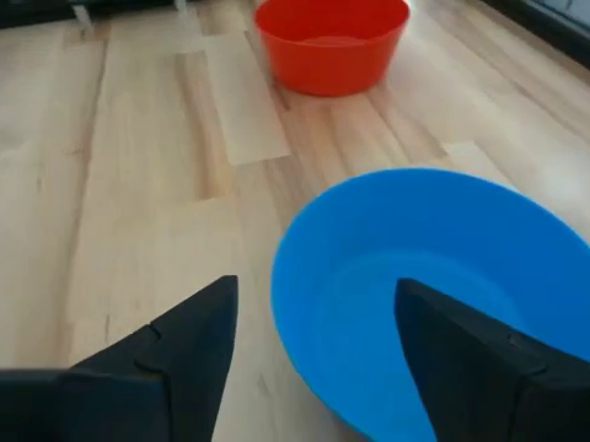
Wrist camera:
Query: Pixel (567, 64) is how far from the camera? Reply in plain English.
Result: Somewhere near 12.9 inches.
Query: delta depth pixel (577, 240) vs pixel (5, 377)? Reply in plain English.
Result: Looks like 4.5 inches.
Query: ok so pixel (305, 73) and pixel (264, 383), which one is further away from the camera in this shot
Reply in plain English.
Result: It's pixel (305, 73).
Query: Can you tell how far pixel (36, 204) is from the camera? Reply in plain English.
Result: I'd say 9.6 inches.
